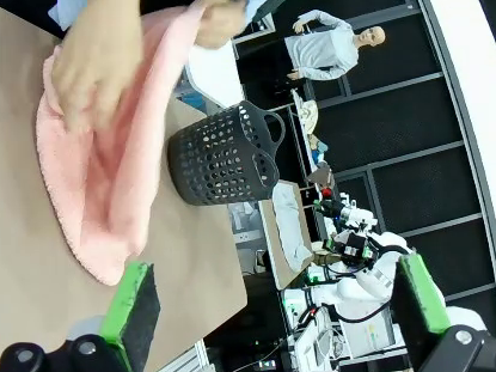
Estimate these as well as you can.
Query: Horizontally in the image, is the basket at (221, 156) on the left or the right of the towel at (99, 174)?
A) right
B) left
Result: A) right
Query: Is the measured width of the basket at (221, 156) below 100mm?
A) Yes
B) No
Result: B) No
